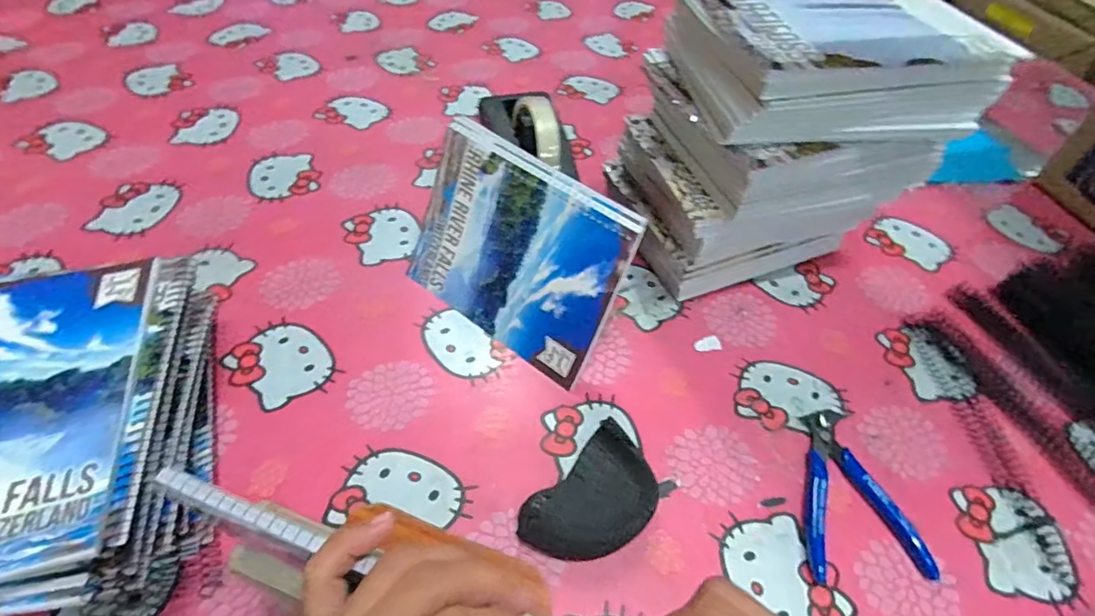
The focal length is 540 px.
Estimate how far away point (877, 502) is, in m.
0.393
